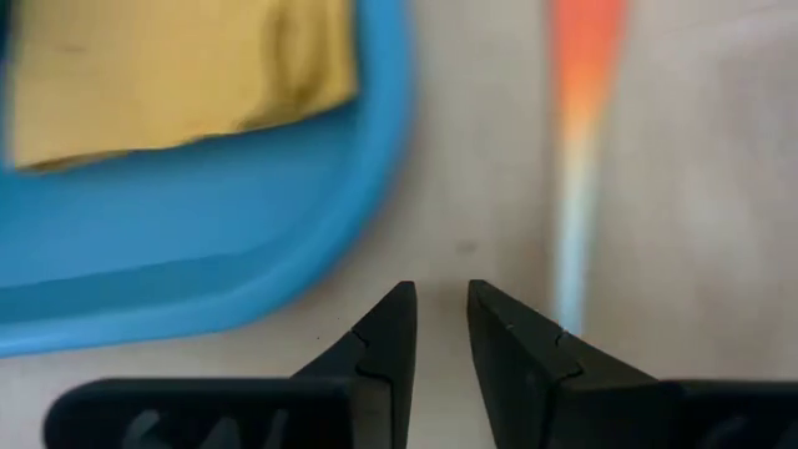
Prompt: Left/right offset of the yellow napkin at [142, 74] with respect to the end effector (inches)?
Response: left by 3.6

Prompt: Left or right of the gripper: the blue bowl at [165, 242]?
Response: left

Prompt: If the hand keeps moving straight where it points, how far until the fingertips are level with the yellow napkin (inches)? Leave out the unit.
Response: 1.6

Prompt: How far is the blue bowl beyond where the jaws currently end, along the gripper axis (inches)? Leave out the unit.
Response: 1.2

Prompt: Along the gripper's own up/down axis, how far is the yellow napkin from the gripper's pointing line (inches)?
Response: up by 2.2

